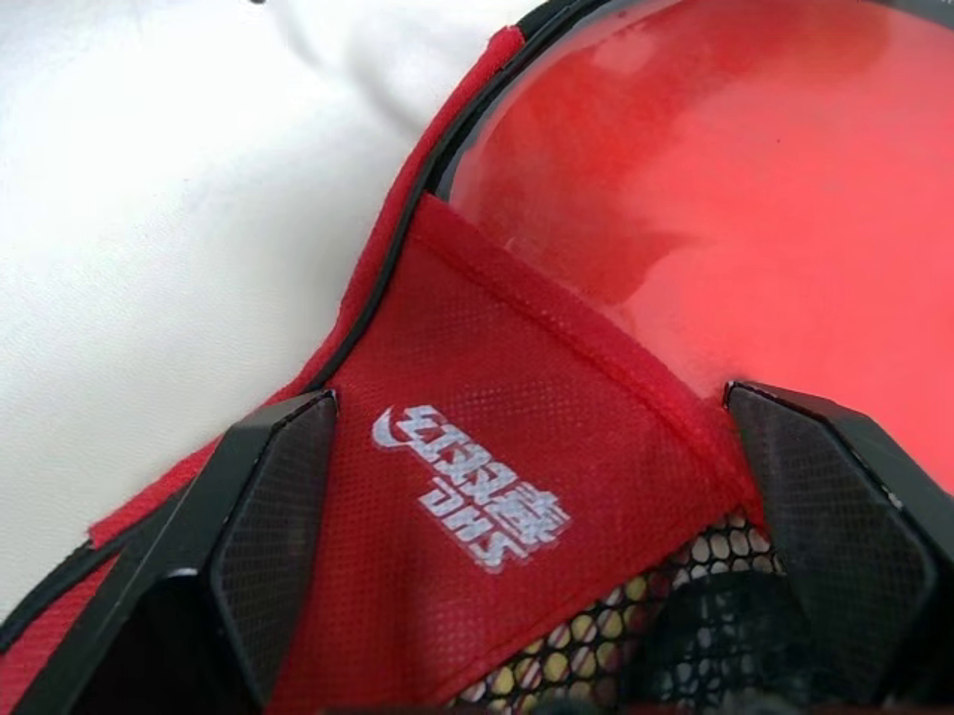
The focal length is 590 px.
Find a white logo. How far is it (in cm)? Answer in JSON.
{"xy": [498, 514], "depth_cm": 9.0}
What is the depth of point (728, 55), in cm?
12.1
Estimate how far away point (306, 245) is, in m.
0.133
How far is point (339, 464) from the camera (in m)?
0.097
